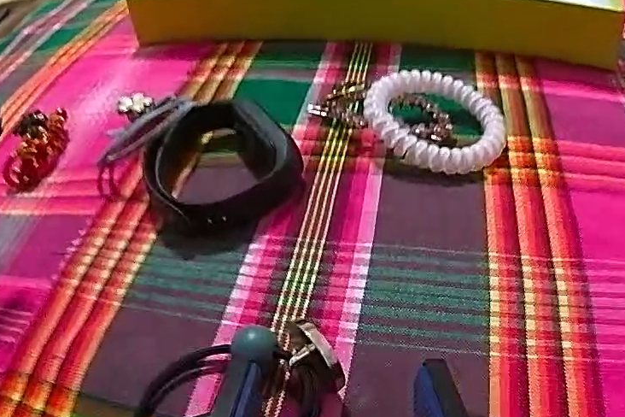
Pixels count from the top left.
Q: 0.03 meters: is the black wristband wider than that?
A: Yes
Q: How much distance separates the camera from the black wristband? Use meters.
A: 0.18 meters
